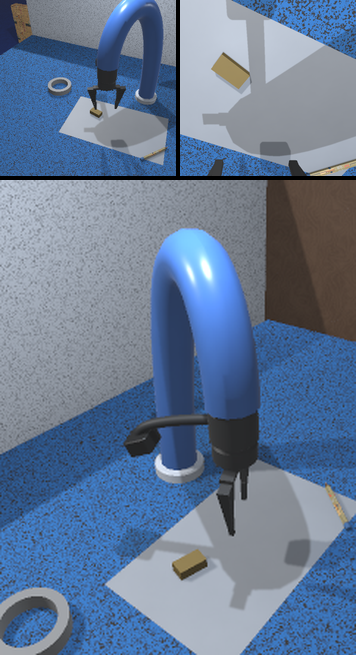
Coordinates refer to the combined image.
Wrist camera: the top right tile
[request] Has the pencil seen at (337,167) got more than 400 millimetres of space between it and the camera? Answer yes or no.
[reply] no
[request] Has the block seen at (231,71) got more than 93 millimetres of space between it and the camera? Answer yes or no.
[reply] yes
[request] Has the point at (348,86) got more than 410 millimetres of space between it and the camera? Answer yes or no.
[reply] no
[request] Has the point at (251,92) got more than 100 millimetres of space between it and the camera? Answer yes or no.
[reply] yes
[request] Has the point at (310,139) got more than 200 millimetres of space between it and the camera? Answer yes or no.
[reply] yes
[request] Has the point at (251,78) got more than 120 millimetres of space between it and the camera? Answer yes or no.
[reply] yes
